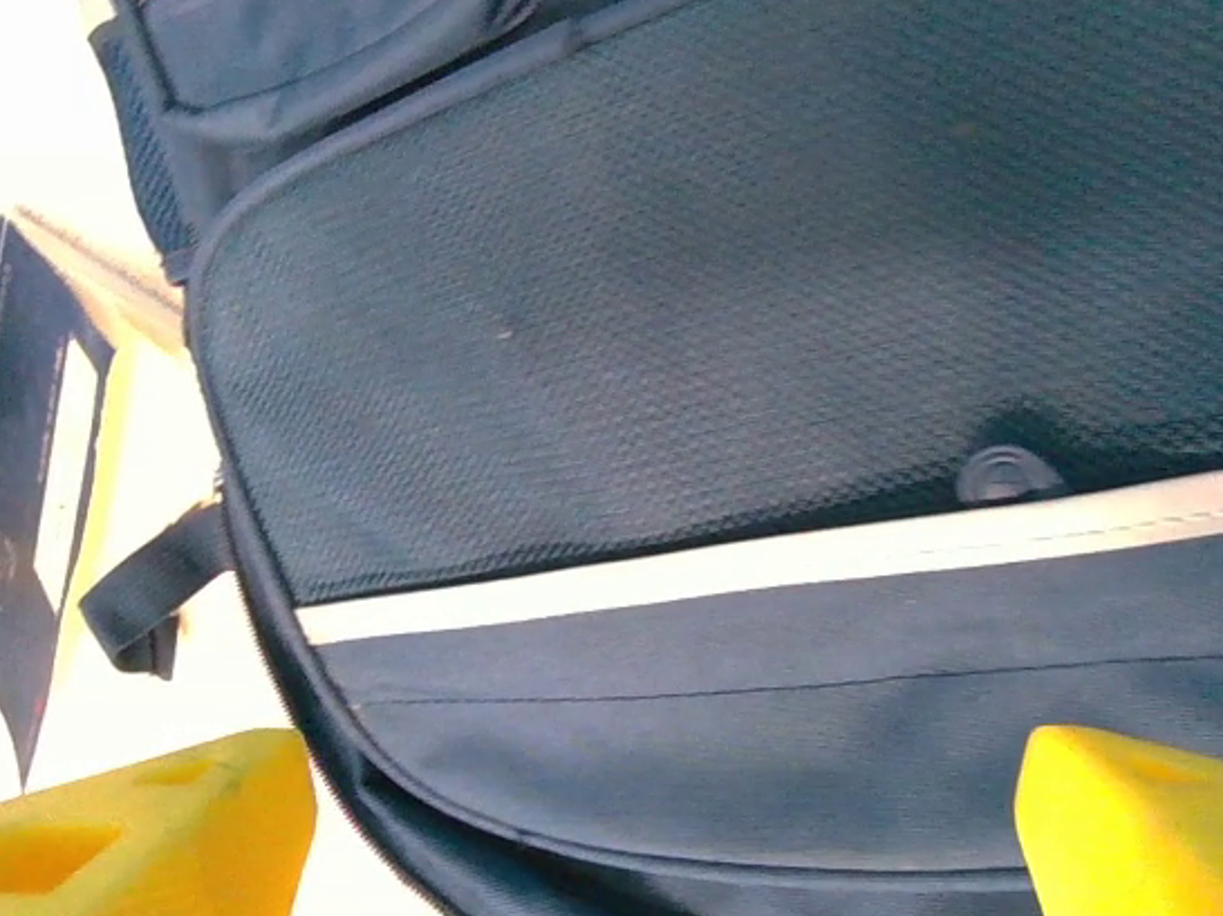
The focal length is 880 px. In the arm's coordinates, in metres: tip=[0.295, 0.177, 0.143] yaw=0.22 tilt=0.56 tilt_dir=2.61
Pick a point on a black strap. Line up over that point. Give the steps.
Black strap: pixel (155, 594)
Going straight down, the gripper lands at: (826, 608)
Gap right in the picture ≈ -0.248 m
Gap up in the picture ≈ -0.034 m
Picture right, in the arm's axes = (cos(yaw), sin(yaw)) = (cos(0.22), sin(0.22)) = (0.976, 0.218)
Picture up, in the arm's axes = (-sin(yaw), cos(yaw)) = (-0.218, 0.976)
Move = gap right * picture right + gap up * picture up = -0.248 * (0.976, 0.218) + (-0.034) * (-0.218, 0.976) = (-0.235, -0.087) m
New position = tip + move = (0.295, 0.177) + (-0.235, -0.087) = (0.060, 0.090) m
Distance to move = sqrt((-0.235)^2 + (-0.087)^2) = 0.251 m
Lined up to begin with (within 0.02 m)? 0.251 >= 0.02, so no
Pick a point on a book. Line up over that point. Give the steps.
Book: pixel (32, 482)
Going straight down, the gripper lands at: (826, 608)
Gap right in the picture ≈ -0.345 m
Gap up in the picture ≈ -0.001 m
Picture right, in the arm's axes = (cos(yaw), sin(yaw)) = (cos(0.22), sin(0.22)) = (0.976, 0.218)
Picture up, in the arm's axes = (-sin(yaw), cos(yaw)) = (-0.218, 0.976)
Move = gap right * picture right + gap up * picture up = -0.345 * (0.976, 0.218) + (-0.001) * (-0.218, 0.976) = (-0.337, -0.076) m
New position = tip + move = (0.295, 0.177) + (-0.337, -0.076) = (-0.042, 0.101) m
Distance to move = sqrt((-0.337)^2 + (-0.076)^2) = 0.345 m
Lined up to begin with (within 0.02 m)? 0.345 >= 0.02, so no
